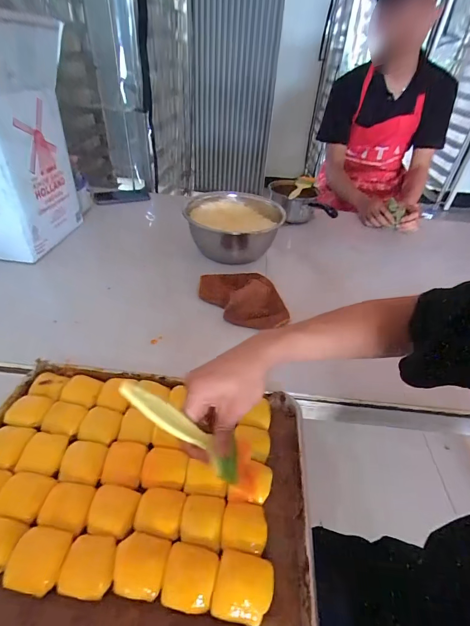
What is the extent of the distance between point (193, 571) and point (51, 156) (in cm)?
79.6

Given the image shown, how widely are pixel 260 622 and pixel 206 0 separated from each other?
1916 millimetres

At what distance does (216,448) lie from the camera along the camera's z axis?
12.79 inches

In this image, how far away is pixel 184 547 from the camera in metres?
0.34

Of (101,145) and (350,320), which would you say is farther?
(101,145)

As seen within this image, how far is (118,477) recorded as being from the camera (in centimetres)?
38.5

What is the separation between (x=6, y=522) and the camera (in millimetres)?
340

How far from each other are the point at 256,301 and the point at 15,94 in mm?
582

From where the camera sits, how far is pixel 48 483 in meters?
0.37

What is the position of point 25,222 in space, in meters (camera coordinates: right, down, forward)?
(-0.434, -0.188, 0.675)

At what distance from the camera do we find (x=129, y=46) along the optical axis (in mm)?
879

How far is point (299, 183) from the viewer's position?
1.01 m

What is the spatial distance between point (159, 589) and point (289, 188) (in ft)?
3.41

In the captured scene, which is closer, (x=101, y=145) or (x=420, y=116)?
(x=420, y=116)

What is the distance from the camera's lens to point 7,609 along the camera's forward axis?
30.0cm

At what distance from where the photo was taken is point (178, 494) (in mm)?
373

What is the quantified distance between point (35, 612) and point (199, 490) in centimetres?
17.7

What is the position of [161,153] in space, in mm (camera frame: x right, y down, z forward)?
(-353, -766, 1565)

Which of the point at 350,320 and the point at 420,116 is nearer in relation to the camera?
the point at 350,320

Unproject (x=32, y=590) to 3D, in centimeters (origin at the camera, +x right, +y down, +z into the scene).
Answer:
(-18.9, 26.0, 30.5)

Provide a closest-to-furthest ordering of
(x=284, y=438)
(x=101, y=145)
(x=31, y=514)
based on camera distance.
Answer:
(x=31, y=514) → (x=284, y=438) → (x=101, y=145)

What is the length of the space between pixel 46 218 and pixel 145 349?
0.42 metres

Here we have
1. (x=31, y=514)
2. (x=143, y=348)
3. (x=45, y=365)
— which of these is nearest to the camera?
(x=31, y=514)
